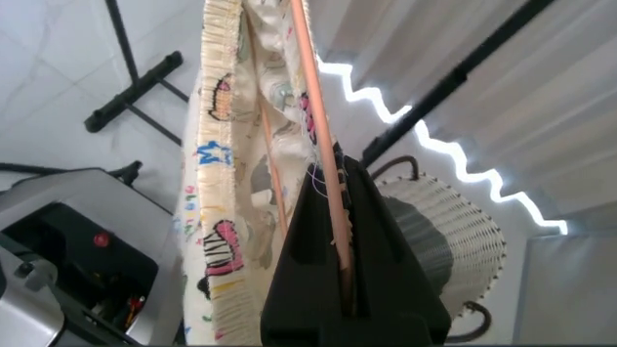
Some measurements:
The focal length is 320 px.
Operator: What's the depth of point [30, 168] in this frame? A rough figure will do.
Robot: Looks like 87 cm.
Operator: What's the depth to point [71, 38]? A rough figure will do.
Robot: Its depth is about 104 cm.
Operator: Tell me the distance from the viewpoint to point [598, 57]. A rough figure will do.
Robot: Maybe 81 cm.
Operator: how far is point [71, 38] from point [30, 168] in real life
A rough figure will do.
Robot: 47 cm
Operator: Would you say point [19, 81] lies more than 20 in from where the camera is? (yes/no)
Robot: yes
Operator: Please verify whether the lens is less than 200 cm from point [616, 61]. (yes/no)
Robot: yes
